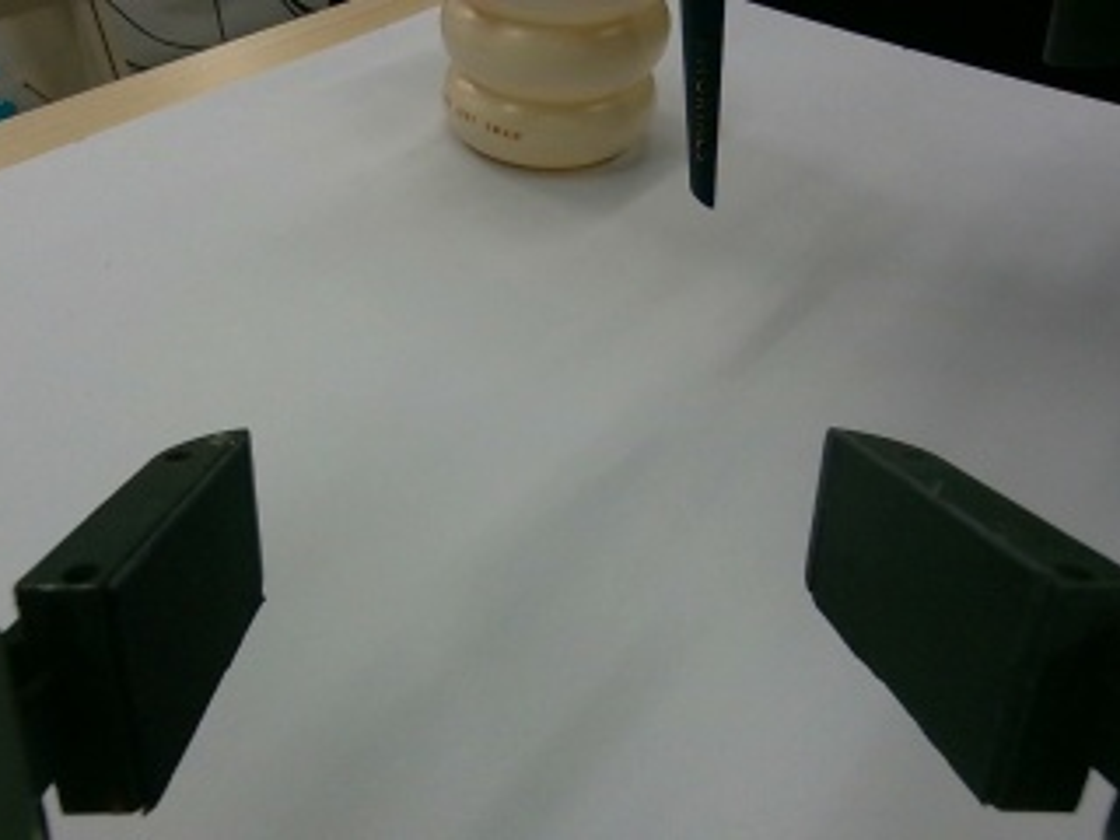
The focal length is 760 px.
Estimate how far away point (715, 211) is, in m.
0.339
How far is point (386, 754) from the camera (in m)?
0.181
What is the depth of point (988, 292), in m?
0.303
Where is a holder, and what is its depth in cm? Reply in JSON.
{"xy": [554, 78], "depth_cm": 31.8}
